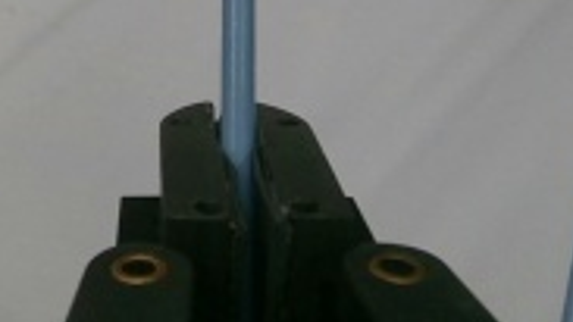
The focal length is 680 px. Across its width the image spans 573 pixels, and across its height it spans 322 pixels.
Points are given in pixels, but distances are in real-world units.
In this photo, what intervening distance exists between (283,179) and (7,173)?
0.761 feet

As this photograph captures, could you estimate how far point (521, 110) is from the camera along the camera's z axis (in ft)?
0.964

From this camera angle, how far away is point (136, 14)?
1.038 ft

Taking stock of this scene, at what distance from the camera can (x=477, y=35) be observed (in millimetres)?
309

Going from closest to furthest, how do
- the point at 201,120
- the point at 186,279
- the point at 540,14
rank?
1. the point at 186,279
2. the point at 201,120
3. the point at 540,14

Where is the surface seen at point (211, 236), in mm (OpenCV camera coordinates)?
(-9, 8, 77)

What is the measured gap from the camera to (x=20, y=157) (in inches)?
11.25

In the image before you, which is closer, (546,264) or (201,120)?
(201,120)

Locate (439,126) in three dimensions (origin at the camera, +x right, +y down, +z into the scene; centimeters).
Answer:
(6.0, -1.5, 29.1)

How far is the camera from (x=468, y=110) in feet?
0.964

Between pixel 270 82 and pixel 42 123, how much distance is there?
4.09 inches

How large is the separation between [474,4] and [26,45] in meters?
0.206

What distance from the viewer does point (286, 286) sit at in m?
0.080

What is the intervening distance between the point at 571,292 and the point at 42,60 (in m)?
0.236

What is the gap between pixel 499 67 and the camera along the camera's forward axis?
30.3cm

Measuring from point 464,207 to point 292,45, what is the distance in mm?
100

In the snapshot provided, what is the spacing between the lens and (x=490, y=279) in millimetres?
266

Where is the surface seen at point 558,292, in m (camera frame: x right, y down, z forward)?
(0.094, 0.046, 0.264)

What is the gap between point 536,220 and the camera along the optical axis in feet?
0.903

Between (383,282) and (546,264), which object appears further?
(546,264)

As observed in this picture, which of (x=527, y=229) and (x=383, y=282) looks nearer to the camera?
(x=383, y=282)

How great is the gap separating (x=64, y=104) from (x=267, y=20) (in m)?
0.101

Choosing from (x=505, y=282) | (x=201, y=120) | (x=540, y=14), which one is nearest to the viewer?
(x=201, y=120)
